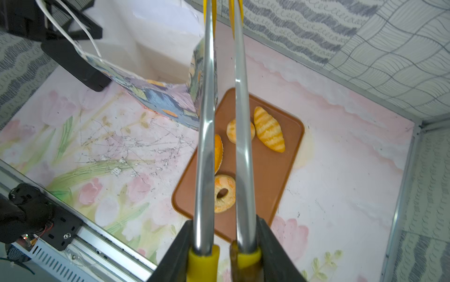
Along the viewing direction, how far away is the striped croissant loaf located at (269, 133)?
43.7 centimeters
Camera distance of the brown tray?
46.2 centimeters
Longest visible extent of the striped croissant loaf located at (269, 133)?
11.8 centimeters
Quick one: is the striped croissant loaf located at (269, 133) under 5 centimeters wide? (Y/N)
N
